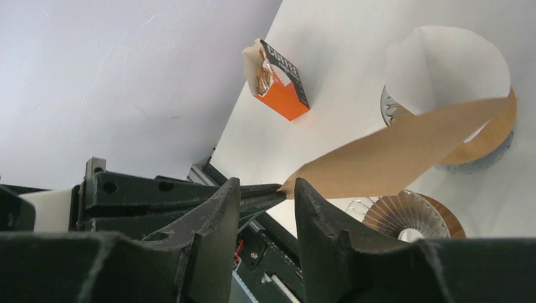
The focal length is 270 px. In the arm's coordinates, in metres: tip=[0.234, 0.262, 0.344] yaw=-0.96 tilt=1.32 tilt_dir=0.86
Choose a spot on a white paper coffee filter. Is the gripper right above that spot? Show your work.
White paper coffee filter: pixel (447, 66)
Going straight down, the gripper lands at: (397, 211)
Gap right in the image: about 0.074 m
Gap up in the image: about 0.137 m
Image right, in the arm's axes = (cos(yaw), sin(yaw)) = (cos(-0.96), sin(-0.96)) = (0.574, -0.819)
Image up, in the arm's axes = (-sin(yaw), cos(yaw)) = (0.819, 0.574)
Move = gap right * image right + gap up * image up = 0.074 * (0.574, -0.819) + 0.137 * (0.819, 0.574) = (0.155, 0.018) m
Target = tip + move = (0.234, 0.262) + (0.155, 0.018) = (0.389, 0.280) m
Distance to move = sqrt(0.155^2 + 0.018^2) = 0.156 m
Lined up (within 0.02 m)? 0.156 >= 0.02, so no
